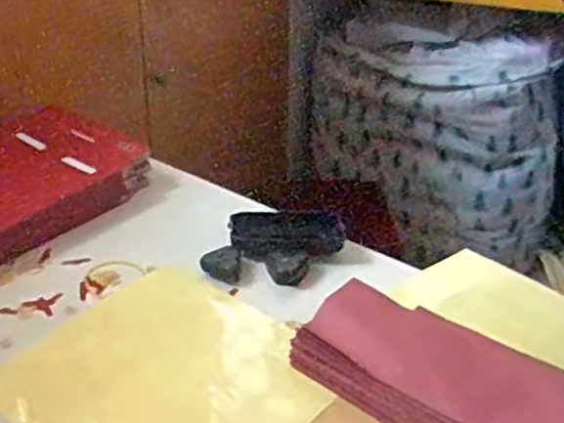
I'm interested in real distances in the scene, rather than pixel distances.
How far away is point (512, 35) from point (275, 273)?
896 millimetres

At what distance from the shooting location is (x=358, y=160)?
4.946 feet

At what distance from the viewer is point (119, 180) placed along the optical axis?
2.483 feet

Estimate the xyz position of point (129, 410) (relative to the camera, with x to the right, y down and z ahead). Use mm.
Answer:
(-119, 151, 513)

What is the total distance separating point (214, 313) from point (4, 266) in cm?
21.9

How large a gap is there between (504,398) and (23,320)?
38.5 cm

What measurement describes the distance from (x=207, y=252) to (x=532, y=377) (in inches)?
11.24

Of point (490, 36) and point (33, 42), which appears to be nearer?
point (33, 42)

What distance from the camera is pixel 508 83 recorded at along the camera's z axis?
1.356 metres

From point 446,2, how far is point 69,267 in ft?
3.387

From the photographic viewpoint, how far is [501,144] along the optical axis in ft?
4.677

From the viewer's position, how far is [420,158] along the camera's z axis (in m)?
1.482

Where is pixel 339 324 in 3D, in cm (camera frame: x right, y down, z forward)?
(3.9, 8.6, 55.4)

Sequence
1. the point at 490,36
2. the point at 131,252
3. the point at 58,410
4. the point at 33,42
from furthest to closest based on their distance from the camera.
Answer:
the point at 490,36 > the point at 33,42 > the point at 131,252 > the point at 58,410

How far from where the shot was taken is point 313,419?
51.5 cm

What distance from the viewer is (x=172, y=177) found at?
803 mm

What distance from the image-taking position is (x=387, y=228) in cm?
152.8

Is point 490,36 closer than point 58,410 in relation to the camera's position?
No

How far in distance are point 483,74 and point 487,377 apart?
0.937 metres

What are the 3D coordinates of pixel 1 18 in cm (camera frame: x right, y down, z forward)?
(-37.7, -26.0, 82.8)

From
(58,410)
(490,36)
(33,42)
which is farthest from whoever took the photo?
(490,36)

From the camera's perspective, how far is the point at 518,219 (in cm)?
150.6
